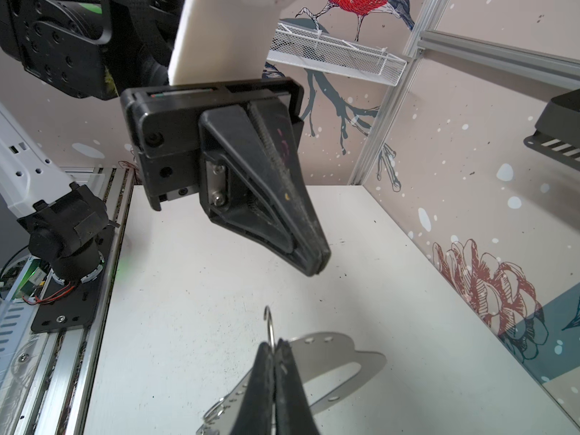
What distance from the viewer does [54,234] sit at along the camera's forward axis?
0.982ft

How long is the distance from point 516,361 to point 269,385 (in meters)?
0.647

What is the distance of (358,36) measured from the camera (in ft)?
2.074

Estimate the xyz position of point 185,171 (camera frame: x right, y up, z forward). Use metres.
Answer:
(-0.060, 0.024, 0.135)

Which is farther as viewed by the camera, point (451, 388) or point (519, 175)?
point (519, 175)

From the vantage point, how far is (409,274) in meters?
0.601

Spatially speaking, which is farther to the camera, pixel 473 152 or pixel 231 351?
pixel 473 152

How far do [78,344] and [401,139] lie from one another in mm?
863

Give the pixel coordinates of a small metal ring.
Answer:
(269, 325)

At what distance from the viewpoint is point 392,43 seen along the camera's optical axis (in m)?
0.672

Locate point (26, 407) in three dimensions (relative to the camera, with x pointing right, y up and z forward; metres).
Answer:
(-0.310, -0.209, 0.270)

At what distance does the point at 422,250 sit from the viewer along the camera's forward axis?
2.354ft

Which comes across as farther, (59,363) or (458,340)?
(458,340)

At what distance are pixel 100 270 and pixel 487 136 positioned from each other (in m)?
0.818

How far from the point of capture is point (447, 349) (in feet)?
1.565

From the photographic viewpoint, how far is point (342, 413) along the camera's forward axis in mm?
355

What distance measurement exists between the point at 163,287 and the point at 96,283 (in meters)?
0.103

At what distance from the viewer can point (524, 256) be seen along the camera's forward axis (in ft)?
1.713
